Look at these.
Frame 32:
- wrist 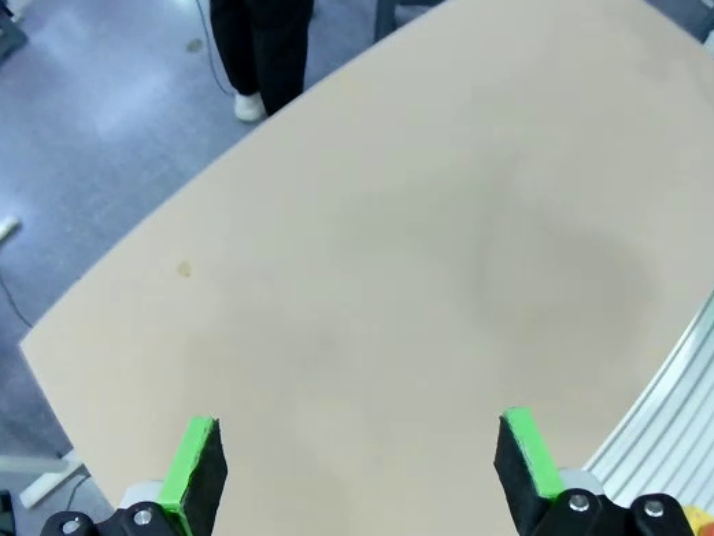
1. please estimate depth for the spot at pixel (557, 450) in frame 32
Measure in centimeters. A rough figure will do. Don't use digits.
Fifty centimetres.
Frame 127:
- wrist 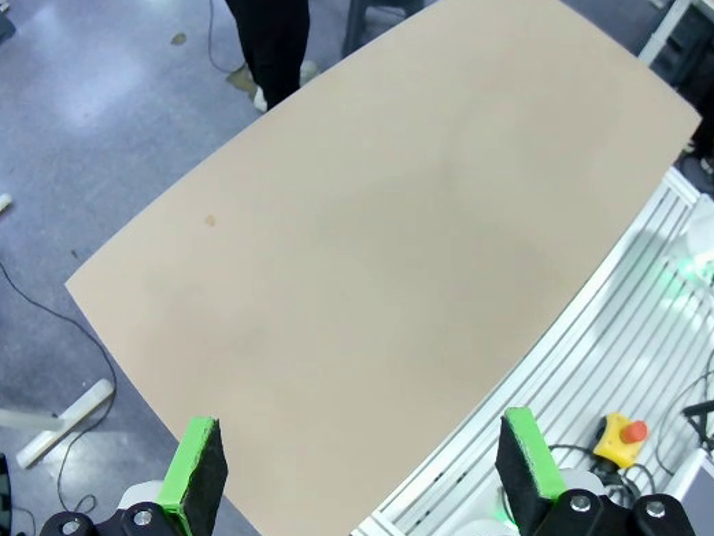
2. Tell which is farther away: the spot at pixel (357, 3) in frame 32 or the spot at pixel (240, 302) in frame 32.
The spot at pixel (357, 3) in frame 32.
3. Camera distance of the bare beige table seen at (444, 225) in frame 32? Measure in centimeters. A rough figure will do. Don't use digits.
Sixty centimetres.
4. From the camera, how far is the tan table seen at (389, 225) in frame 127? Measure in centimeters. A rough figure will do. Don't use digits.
Seventy-nine centimetres.
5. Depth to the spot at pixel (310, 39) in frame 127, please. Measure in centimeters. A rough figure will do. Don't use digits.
Two hundred thirteen centimetres.
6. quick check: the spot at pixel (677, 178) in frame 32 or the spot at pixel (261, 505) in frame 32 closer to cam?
The spot at pixel (261, 505) in frame 32.
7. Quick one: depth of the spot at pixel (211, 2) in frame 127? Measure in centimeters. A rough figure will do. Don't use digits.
Two hundred twenty centimetres.
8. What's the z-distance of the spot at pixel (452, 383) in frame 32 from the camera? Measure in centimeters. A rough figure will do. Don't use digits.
Fifty-three centimetres.
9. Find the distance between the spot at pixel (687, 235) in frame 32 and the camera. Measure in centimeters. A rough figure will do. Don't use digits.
Fifty-eight centimetres.
